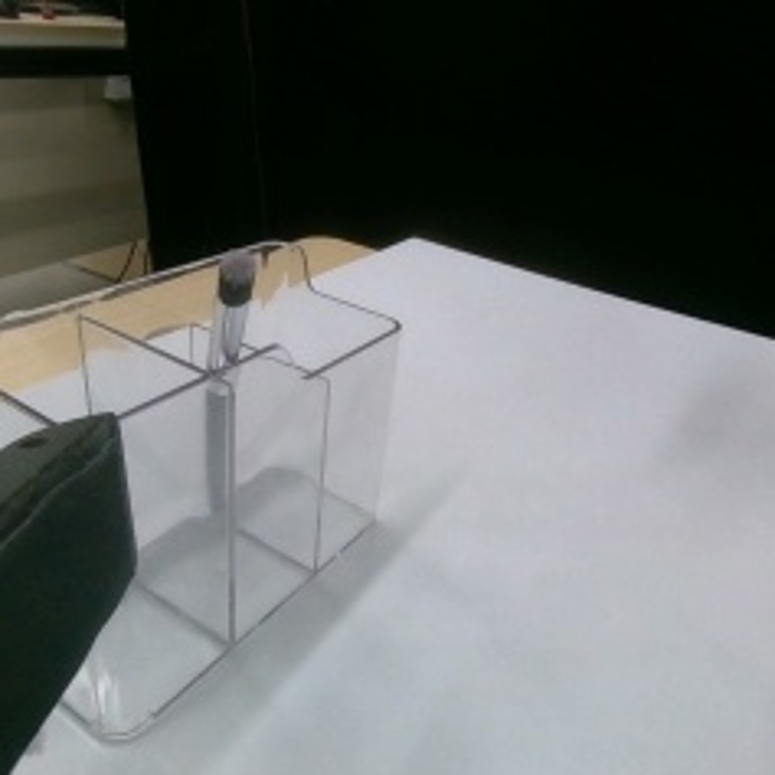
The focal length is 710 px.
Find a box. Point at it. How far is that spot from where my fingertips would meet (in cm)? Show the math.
Where the fingertips would meet: pixel (463, 439), depth ≈ 11.4 cm
Box: pixel (174, 492), depth ≈ 17.1 cm
Forward = object depth − fingertip depth = 17.1 − 11.4 = 5.7 cm
Right of the fingertips ≈ -6.5 cm
Down from the fingertips ≈ 1.7 cm
Straight-line distance = √(forward² + right² + down²) = √(5.7² + (-6.5)² + 1.7²) = 8.8 cm
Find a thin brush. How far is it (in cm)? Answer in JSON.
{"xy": [230, 348], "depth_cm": 16.9}
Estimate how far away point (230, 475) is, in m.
0.188
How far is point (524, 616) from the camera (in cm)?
24.9
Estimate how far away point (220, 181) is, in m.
1.425
